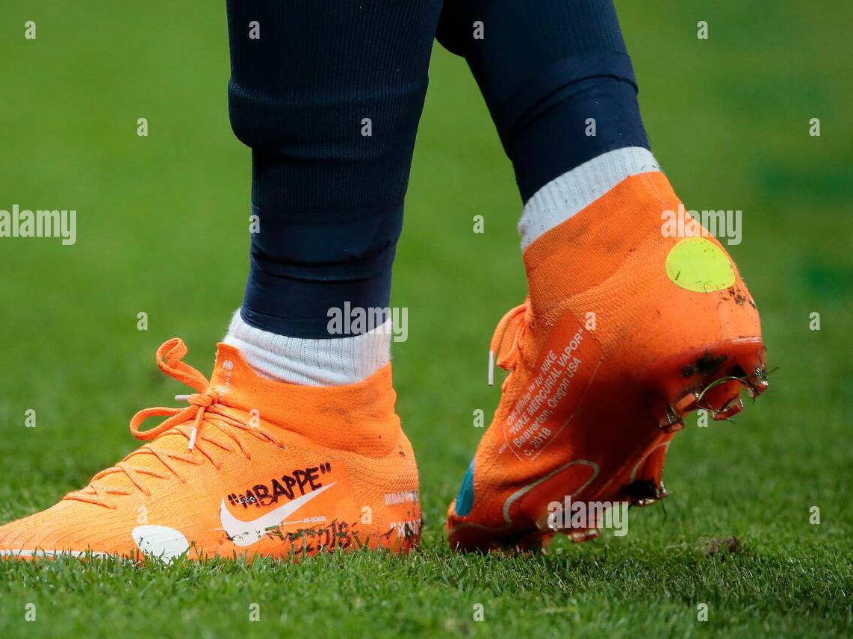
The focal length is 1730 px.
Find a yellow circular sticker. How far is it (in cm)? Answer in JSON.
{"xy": [698, 266], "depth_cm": 102.7}
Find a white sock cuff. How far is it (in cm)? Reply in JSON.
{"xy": [310, 354], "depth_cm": 111.4}
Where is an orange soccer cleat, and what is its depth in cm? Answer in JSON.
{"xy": [242, 475], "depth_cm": 110.8}
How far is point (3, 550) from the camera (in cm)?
105.8
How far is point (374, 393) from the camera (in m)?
1.146
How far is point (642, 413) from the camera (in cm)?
105.3
